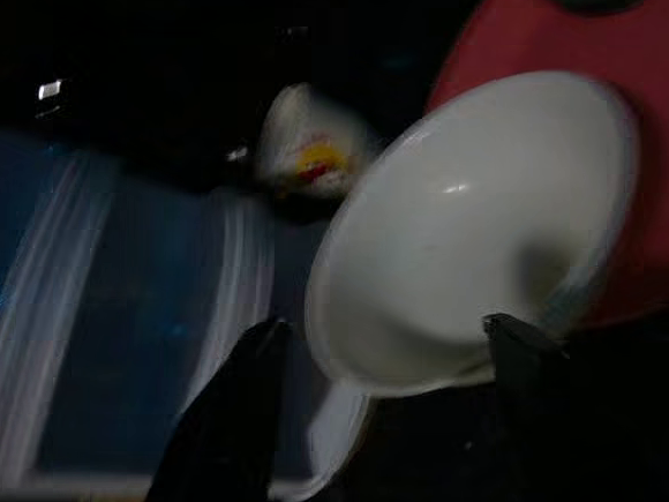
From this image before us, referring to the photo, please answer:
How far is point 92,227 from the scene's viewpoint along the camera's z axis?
0.282 metres

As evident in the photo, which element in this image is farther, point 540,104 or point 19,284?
point 19,284

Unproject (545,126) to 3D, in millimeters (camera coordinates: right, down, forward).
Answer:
(92, -54, 201)

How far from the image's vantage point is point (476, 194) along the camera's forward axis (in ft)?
0.780

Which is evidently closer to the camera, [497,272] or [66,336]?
[497,272]

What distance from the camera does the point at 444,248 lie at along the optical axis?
0.247 m

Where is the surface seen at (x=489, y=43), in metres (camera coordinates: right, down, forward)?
(0.094, -0.126, 0.281)

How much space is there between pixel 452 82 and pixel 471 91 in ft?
0.248

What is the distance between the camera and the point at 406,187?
0.847 ft

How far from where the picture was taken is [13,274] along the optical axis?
0.820ft

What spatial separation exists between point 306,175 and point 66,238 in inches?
7.35

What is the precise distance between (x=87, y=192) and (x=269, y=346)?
246 mm

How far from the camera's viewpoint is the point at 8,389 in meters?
0.245

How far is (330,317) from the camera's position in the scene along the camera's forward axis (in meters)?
0.234

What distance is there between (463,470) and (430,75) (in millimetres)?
260

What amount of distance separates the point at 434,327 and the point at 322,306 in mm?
56

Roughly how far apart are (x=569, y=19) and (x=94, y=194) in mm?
287

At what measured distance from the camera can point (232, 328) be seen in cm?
28.8

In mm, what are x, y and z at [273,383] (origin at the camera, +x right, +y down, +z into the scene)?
(-12, 27, 97)

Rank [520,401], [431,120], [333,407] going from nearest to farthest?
[520,401] < [431,120] < [333,407]

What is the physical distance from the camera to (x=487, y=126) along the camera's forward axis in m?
0.227

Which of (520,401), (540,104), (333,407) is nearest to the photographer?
(520,401)

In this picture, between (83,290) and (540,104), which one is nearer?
(540,104)
